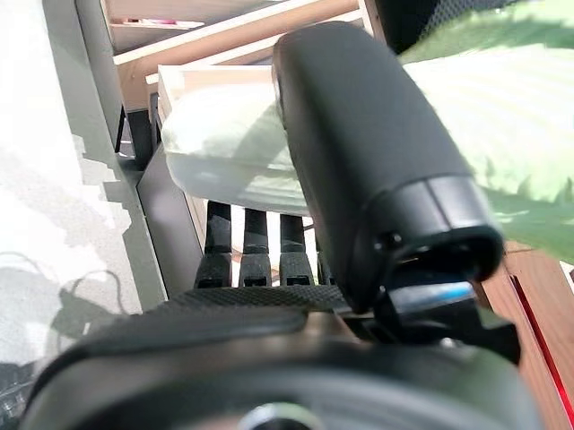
What distance is there between the spot at pixel (27, 371) and the spot at pixel (65, 337)? Measure in cm. Answer in a sentence.

The estimated distance from the spot at pixel (65, 337) to the spot at pixel (27, 371) is 7.9 cm.

Depth reading at the spot at pixel (27, 371)? Measure in cm. Answer in a sentence.

The spot at pixel (27, 371) appears at a camera distance of 52.0 cm.

What is the true 3D distance from the spot at pixel (414, 17) to the spot at pixel (156, 107)? Measure in cm. Answer in a sentence.

A straight line from the spot at pixel (414, 17) to the spot at pixel (156, 107) would be 50.0 cm long.

The spot at pixel (65, 337) nearer to the lens than the spot at pixel (414, 17)? True or false?

false

For this image, determine the depth of the spot at pixel (261, 59). Measure in cm. Answer in a sentence.

Relative to the camera, the spot at pixel (261, 59) sits at a depth of 54.2 cm.

How far away from the viewer does the spot at pixel (309, 21) sit? Measure in cm. Answer in a sentence.

The photo places the spot at pixel (309, 21) at a depth of 52.9 cm.

